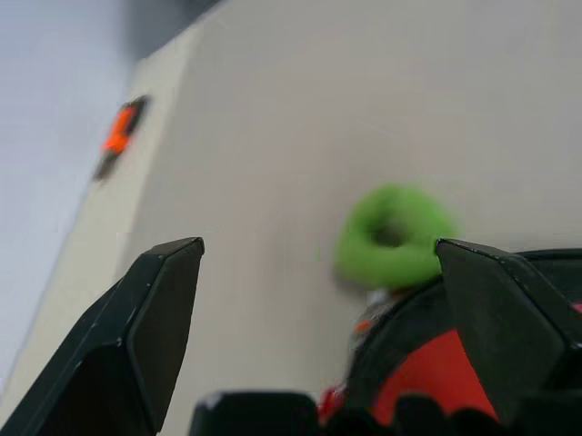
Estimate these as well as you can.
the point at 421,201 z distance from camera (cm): 16.6
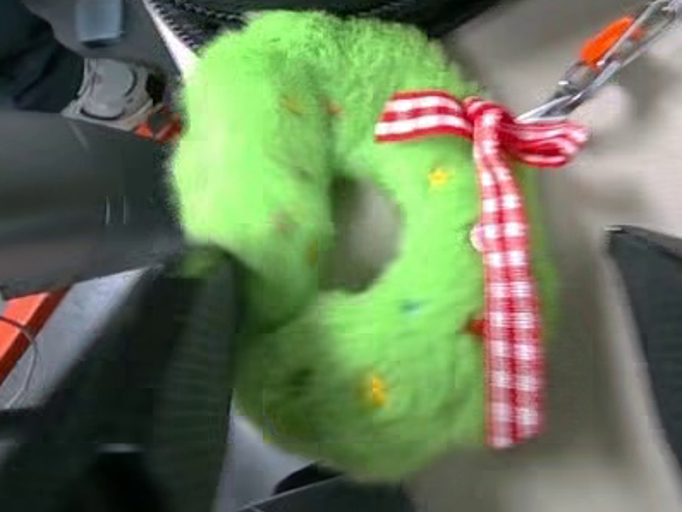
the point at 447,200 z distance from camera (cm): 10.6
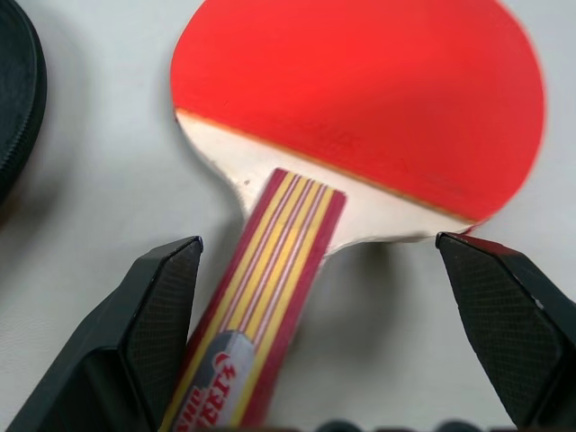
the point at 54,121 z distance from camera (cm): 12.5
